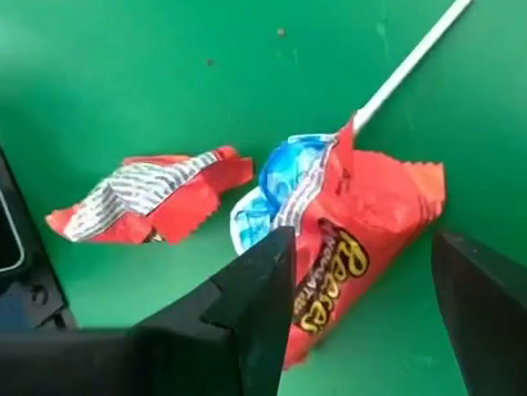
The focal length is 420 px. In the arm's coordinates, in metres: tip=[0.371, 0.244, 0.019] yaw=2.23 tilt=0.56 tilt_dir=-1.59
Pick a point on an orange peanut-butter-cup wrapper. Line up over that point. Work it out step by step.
Orange peanut-butter-cup wrapper: pixel (336, 260)
Where the gripper would land: (367, 246)
Offset right in the picture ≈ -0.003 m
Offset up in the picture ≈ -0.001 m
Picture right, in the arm's axes = (cos(yaw), sin(yaw)) = (cos(2.23), sin(2.23)) = (-0.612, 0.790)
Picture up, in the arm's axes = (-sin(yaw), cos(yaw)) = (-0.790, -0.612)
Move = offset right * picture right + offset up * picture up = -0.003 * (-0.612, 0.790) + (-0.001) * (-0.790, -0.612) = (0.003, -0.002) m
Target = tip + move = (0.371, 0.244) + (0.003, -0.002) = (0.374, 0.242) m
Distance to move = sqrt(0.003^2 + (-0.002)^2) = 0.004 m
Lined up before moving (within 0.02 m)? 0.004 < 0.02, so yes
